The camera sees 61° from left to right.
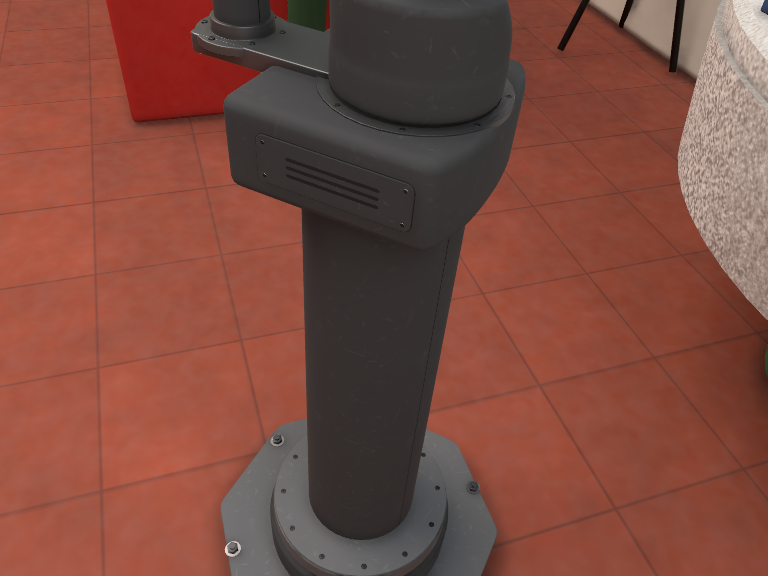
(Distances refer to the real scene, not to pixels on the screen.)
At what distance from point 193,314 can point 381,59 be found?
3.736ft

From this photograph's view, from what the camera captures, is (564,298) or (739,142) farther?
(564,298)

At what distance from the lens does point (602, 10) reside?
302.1 cm

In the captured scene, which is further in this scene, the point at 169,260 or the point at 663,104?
the point at 663,104

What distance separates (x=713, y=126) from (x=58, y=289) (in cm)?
140.7

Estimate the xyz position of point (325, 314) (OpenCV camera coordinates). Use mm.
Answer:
(-62, 28, 690)

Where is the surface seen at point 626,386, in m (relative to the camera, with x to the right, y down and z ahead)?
(0.535, 0.217, 1.439)

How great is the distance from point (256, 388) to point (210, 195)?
70.5 centimetres

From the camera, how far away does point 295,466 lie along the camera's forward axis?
108.6 centimetres

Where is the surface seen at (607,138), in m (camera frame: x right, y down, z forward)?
(0.762, -0.510, 2.224)

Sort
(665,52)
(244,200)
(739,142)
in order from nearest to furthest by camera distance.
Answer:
1. (739,142)
2. (244,200)
3. (665,52)

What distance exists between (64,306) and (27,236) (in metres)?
0.30

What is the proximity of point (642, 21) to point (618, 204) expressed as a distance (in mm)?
1287

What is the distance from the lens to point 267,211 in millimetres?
1808

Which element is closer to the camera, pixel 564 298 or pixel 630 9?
pixel 564 298

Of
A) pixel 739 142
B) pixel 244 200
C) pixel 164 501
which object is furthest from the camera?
pixel 244 200

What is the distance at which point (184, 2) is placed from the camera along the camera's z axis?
74.42 inches

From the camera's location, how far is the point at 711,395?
56.57 inches

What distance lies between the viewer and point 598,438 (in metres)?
1.33

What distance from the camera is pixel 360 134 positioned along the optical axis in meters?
0.50

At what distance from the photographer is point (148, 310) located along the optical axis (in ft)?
4.95

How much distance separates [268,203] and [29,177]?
68.4 centimetres

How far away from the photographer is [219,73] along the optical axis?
6.774ft
